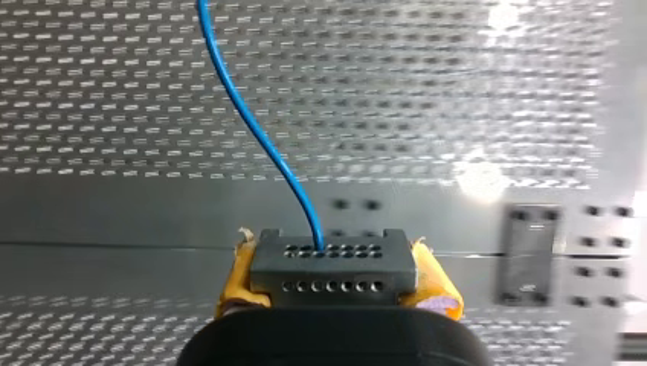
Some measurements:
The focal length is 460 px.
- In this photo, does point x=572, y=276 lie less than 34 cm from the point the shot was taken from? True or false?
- false
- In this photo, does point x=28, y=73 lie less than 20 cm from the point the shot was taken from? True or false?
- false
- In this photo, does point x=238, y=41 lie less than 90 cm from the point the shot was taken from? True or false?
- true
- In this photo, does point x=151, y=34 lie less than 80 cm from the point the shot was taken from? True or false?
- true
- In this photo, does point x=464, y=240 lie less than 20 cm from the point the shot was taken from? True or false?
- false
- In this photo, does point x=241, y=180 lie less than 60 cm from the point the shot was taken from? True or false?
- true
